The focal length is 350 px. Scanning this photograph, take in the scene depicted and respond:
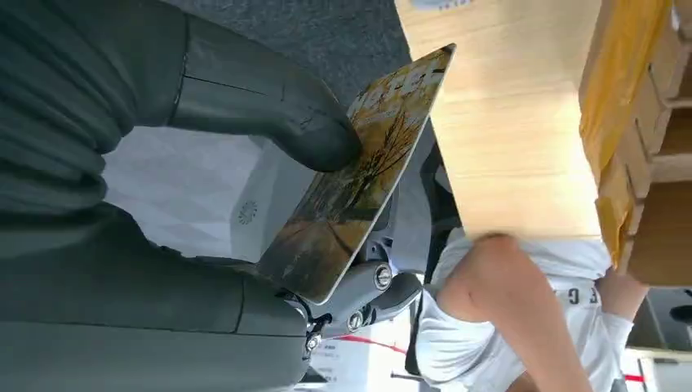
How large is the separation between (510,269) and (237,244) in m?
0.97

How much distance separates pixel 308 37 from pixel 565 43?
1065 millimetres

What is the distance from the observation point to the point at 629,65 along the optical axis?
0.16m

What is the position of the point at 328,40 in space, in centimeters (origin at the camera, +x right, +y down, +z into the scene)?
(-6.0, -52.0, 116.2)

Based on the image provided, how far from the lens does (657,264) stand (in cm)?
19.4

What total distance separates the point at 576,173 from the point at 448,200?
0.49 m

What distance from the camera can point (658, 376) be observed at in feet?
6.86

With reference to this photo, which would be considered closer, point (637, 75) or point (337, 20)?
point (637, 75)

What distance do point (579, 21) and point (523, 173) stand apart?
0.18 metres

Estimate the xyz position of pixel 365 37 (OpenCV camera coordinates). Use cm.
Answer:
(6.0, -51.7, 113.7)

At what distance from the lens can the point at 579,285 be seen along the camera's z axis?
720 millimetres

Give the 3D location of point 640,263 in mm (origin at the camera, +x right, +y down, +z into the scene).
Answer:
(166, 37, 198)

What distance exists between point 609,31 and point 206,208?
2860mm

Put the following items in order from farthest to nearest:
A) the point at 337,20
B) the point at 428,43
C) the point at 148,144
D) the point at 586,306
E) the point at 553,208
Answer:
the point at 148,144, the point at 337,20, the point at 586,306, the point at 553,208, the point at 428,43

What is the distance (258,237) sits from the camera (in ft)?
3.88

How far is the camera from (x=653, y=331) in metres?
1.99

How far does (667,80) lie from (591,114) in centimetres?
8.7

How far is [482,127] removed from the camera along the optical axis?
305mm

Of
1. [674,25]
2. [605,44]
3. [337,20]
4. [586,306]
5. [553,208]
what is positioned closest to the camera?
[674,25]

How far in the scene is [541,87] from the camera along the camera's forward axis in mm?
258

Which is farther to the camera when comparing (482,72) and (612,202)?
(482,72)

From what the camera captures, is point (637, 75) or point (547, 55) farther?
point (547, 55)

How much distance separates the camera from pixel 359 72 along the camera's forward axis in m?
1.28
